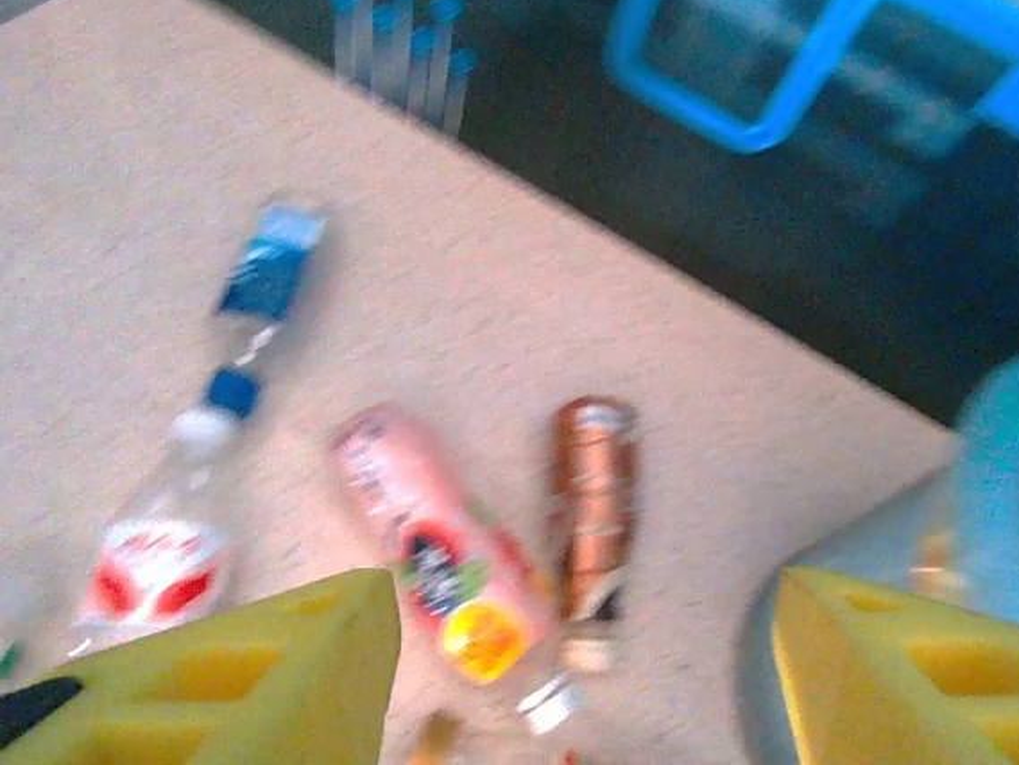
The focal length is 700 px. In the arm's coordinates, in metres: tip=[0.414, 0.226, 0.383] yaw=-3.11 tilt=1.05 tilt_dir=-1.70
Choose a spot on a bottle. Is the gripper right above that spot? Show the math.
Bottle: at (162, 572)
Spot straight below the gripper: (424, 741)
Error right in the image ≈ -0.140 m
Error up in the image ≈ 0.070 m
Image right, in the arm's axes = (cos(yaw), sin(yaw)) = (cos(-3.11), sin(-3.11)) = (-1.000, -0.032)
Image up, in the arm's axes = (-sin(yaw), cos(yaw)) = (0.032, -1.000)
Move = error right · image right + error up · image up = -0.140 · (-1.000, -0.032) + 0.070 · (0.032, -1.000) = (0.142, -0.066) m
Target = tip + move = (0.414, 0.226) + (0.142, -0.066) = (0.556, 0.160) m
Distance to move = √(0.142² + (-0.066)²) = 0.157 m
Lined up (within 0.02 m)? 0.157 ≥ 0.02, so no
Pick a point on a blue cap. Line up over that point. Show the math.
Blue cap: at (233, 389)
Spot straight below the gripper: (424, 741)
Error right in the image ≈ -0.135 m
Error up in the image ≈ 0.184 m
Image right, in the arm's axes = (cos(yaw), sin(yaw)) = (cos(-3.11), sin(-3.11)) = (-1.000, -0.032)
Image up, in the arm's axes = (-sin(yaw), cos(yaw)) = (0.032, -1.000)
Move = error right · image right + error up · image up = -0.135 · (-1.000, -0.032) + 0.184 · (0.032, -1.000) = (0.141, -0.180) m
Target = tip + move = (0.414, 0.226) + (0.141, -0.180) = (0.555, 0.046) m
Distance to move = √(0.141² + (-0.180)²) = 0.229 m
Lined up already (within 0.02 m)? 0.229 ≥ 0.02, so no
